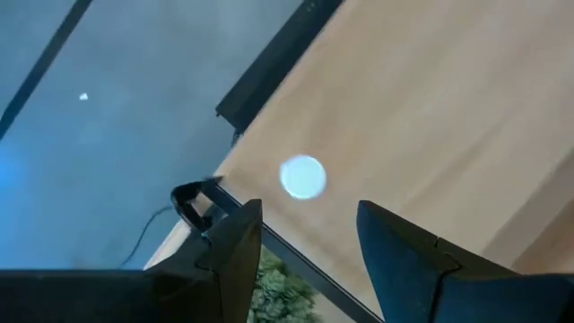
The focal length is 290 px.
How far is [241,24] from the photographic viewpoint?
103.7 cm

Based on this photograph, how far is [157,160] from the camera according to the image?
3.805 ft

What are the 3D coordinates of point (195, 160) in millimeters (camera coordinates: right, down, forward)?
(-360, -15, 1126)

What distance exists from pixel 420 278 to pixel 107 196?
138.2 centimetres

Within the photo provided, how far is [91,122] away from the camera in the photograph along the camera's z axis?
1226 millimetres

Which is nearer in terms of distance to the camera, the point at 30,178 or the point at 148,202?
the point at 148,202

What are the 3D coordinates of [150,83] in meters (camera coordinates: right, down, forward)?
(-0.566, -0.327, 1.179)

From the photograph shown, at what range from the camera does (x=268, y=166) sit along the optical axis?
268mm

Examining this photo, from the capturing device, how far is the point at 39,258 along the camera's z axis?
1.25m

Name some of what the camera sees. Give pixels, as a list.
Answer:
- white cap [301, 176]

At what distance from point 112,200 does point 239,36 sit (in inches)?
32.93

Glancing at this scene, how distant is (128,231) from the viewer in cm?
117.9

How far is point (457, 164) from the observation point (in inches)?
9.51

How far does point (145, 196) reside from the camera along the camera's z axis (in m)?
1.17

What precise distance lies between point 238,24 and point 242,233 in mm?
1118

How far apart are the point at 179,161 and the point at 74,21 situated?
826 millimetres

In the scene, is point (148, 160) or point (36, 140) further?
point (36, 140)

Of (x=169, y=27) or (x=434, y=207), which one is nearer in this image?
(x=434, y=207)
